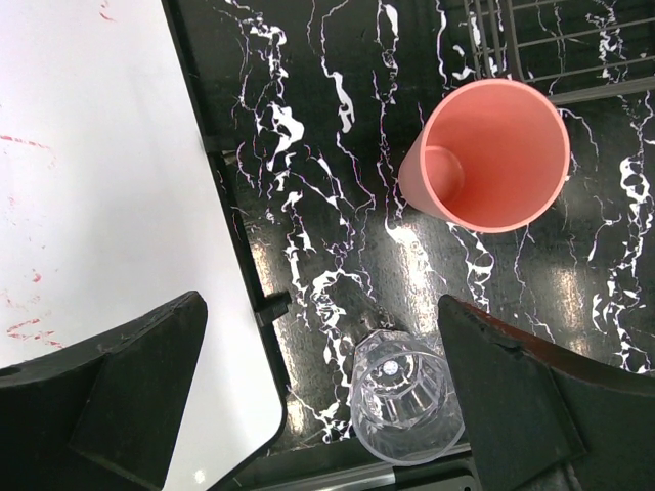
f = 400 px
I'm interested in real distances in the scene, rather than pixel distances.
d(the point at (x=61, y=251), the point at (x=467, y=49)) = 14in
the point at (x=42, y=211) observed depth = 9in
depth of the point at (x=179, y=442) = 10in
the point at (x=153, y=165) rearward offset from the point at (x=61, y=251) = 2in
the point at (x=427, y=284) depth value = 14in
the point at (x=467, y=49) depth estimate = 14in
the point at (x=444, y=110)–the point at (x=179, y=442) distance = 11in
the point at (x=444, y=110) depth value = 9in
